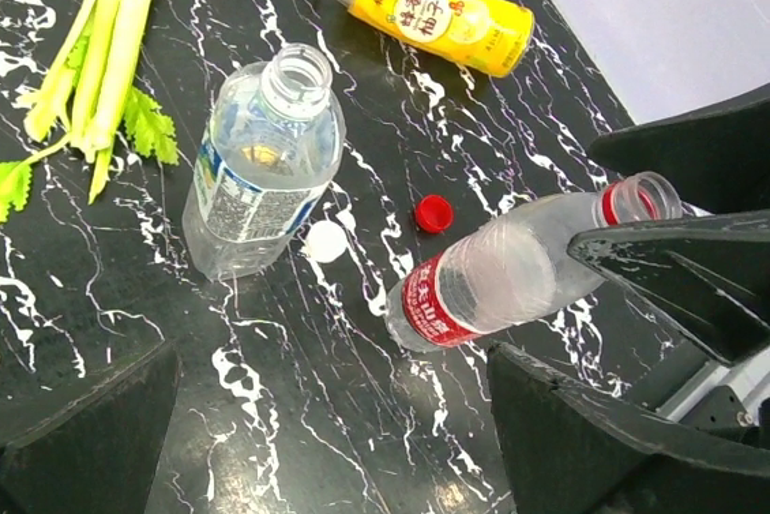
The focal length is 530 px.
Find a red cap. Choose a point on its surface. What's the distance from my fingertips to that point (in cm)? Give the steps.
Where the fingertips would meet: pixel (329, 353), depth ≈ 14.9 cm
Red cap: pixel (432, 213), depth ≈ 47.4 cm
Forward = object depth − fingertip depth = 47.4 − 14.9 = 32.5 cm
Right of the fingertips ≈ 8.8 cm
Down from the fingertips ≈ -8.3 cm
Straight-line distance = √(forward² + right² + down²) = √(32.5² + 8.8² + (-8.3)²) = 34.7 cm
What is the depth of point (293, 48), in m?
0.231
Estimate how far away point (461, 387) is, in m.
0.433
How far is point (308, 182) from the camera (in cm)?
26.2
